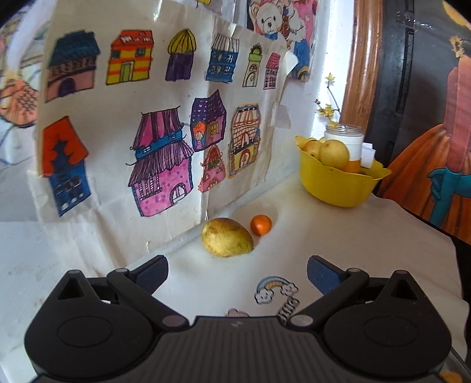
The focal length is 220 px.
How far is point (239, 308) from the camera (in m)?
0.23
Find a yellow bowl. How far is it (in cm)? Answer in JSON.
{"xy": [333, 186], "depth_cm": 37.5}
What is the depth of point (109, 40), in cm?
10.4
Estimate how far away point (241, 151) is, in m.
0.31
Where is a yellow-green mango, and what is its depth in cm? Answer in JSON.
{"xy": [227, 237], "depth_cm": 26.2}
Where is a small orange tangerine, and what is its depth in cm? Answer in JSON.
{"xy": [260, 224], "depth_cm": 32.3}
